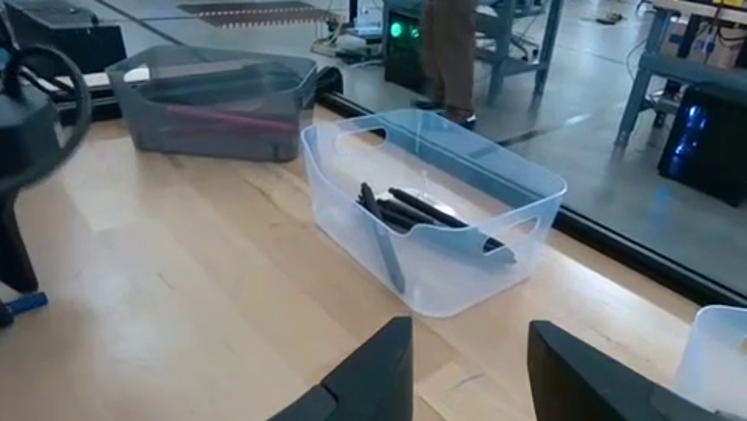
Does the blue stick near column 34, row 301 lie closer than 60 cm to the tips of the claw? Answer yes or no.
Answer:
yes
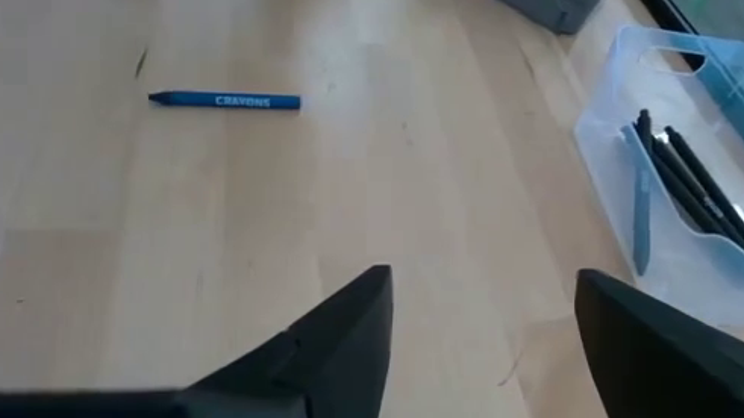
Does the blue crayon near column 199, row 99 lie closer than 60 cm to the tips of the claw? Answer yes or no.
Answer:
yes
